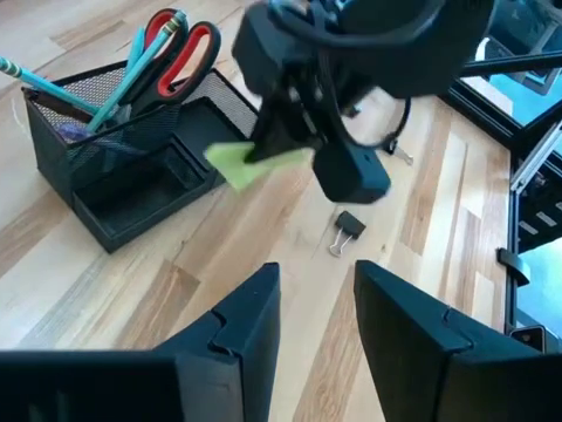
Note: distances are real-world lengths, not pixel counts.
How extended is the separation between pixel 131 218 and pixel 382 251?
291 mm

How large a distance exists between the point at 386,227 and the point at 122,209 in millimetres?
318

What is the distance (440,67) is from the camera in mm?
186

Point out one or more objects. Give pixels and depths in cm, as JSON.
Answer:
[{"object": "organizer", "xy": [130, 176], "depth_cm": 36.2}]

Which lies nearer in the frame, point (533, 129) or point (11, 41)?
point (11, 41)

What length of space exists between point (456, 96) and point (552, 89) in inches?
81.49

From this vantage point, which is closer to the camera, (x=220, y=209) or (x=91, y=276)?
(x=91, y=276)

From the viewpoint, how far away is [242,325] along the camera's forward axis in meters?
0.068

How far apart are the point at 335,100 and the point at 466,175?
0.460 metres

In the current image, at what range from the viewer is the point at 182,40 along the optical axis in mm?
296

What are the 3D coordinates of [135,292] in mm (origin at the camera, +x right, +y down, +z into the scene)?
(-126, 70, 327)

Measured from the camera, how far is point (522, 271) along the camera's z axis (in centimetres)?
55.1

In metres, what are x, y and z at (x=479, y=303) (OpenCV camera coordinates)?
(0.263, 0.122, 0.496)

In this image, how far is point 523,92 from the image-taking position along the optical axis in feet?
7.005

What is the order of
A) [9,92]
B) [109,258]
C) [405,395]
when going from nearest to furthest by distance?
[405,395] → [109,258] → [9,92]

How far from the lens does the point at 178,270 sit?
351 millimetres

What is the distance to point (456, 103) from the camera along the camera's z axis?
0.716m

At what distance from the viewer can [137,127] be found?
1.012 ft
